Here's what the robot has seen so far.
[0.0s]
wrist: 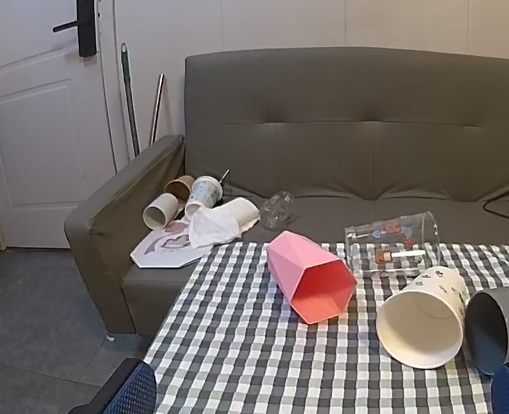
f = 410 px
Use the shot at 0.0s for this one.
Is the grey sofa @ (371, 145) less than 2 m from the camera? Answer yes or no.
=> yes
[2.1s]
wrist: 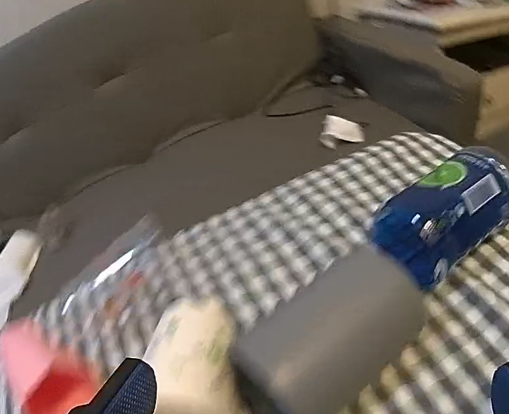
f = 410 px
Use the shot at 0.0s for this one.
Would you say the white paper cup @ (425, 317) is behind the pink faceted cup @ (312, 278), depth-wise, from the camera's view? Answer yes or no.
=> no
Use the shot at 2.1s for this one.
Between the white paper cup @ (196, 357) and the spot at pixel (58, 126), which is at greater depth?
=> The spot at pixel (58, 126), it's more distant.
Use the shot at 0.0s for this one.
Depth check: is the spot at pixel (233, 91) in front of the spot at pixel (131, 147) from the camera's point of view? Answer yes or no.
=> yes
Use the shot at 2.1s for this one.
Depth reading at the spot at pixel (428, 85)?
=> About 0.796 m from the camera.
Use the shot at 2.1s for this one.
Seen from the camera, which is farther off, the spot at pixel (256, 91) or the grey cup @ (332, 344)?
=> Farther: the spot at pixel (256, 91)
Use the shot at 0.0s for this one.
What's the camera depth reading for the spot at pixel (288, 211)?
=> That's 1.063 m.
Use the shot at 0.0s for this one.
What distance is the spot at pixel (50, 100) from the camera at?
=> Close to 1.484 m.
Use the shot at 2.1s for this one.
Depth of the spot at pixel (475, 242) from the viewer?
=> That's 0.249 m.
